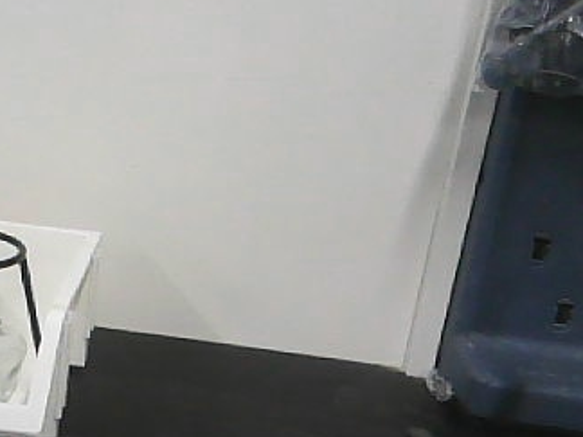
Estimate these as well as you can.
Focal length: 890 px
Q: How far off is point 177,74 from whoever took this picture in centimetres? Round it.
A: 76
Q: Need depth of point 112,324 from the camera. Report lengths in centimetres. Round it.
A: 82
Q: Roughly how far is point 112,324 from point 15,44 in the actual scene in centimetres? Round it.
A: 27
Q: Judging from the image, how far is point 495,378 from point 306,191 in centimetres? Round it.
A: 22
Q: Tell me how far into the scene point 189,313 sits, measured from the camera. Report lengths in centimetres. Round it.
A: 82
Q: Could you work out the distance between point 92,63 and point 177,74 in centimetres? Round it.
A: 7
